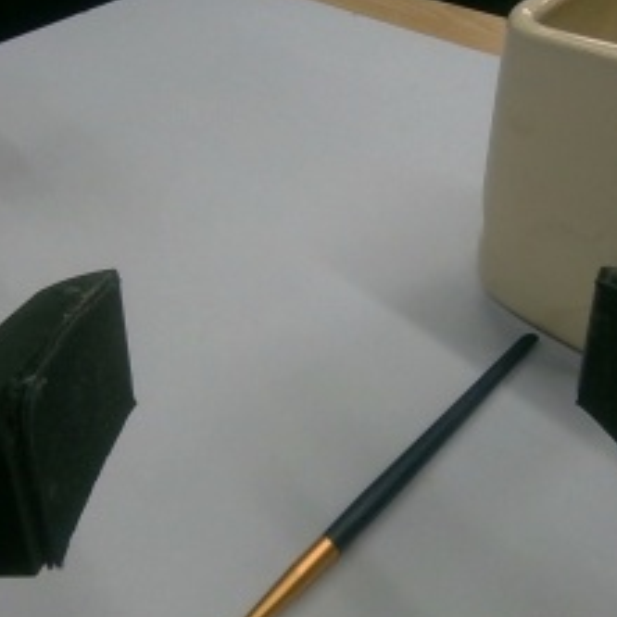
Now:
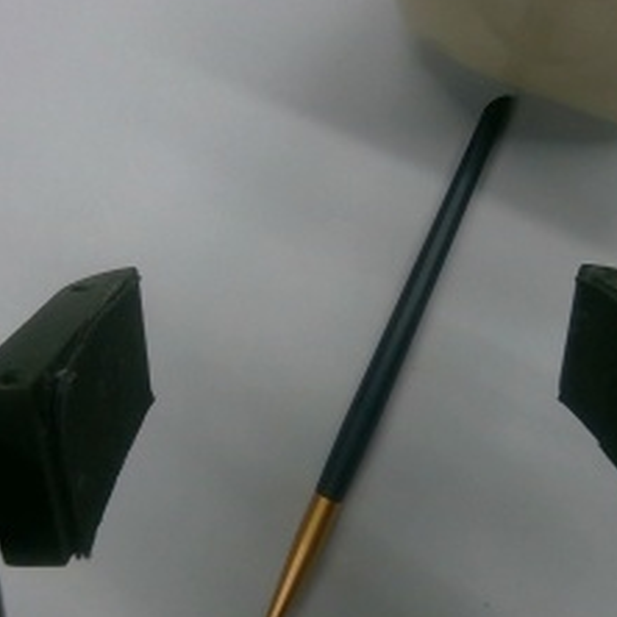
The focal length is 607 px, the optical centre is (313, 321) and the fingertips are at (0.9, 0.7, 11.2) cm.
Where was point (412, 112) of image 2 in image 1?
[472, 333]
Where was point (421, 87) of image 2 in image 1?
[480, 321]
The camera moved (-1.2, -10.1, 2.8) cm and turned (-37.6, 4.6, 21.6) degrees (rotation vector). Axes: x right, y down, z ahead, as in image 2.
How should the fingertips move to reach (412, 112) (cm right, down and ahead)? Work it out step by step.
In image 1: (472, 333)
Lens distortion: small
With the camera's turn undone = (472, 333) rotated by (37.6, -4.6, -21.6) degrees = (358, -186)
Disparity in y = -186 - 112 = -298 px
Pixels from centre = -186 - 321 = -507 px
Depth = (focal length * move down - pixels from centre * move ahead) / disparity = (607 * (-10.1) - (-507) * 2.8) / (-298) = (-6130.7 - (-1419.6)) / (-298) = -4711.1 / (-298) = 15.8 cm
Right of the camera = (x - centre x) * depth / focal length = (412 - 313) * 15.8 / 607 = 2.6 cm
Down from the camera = (y - centre y) * depth / focal length = (112 - 321) * 15.8 / 607 = -5.4 cm
Offset = (right, down, depth) - fingertips = (2.6, -5.4, 15.8) - (0.9, 0.7, 11.2) = (1.7, -6.1, 4.6) cm
Between the fingers? no
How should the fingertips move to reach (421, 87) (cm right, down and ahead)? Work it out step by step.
In image 1: (480, 321)
Lens distortion: small
With the camera's turn undone = (480, 321) rotated by (37.6, -4.6, -21.6) degrees = (364, -210)
Disparity in y = -210 - 87 = -297 px
Pixels from centre = -210 - 321 = -531 px
Depth = (focal length * move down - pixels from centre * move ahead) / disparity = (607 * (-10.1) - (-531) * 2.8) / (-297) = (-6130.7 - (-1486.8)) / (-297) = -4643.9 / (-297) = 15.6 cm
Right of the camera = (x - centre x) * depth / focal length = (421 - 313) * 15.6 / 607 = 2.8 cm
Down from the camera = (y - centre y) * depth / focal length = (87 - 321) * 15.6 / 607 = -6.0 cm
Offset = (right, down, depth) - fingertips = (2.8, -6.0, 15.6) - (0.9, 0.7, 11.2) = (1.9, -6.7, 4.4) cm
Between the fingers? no
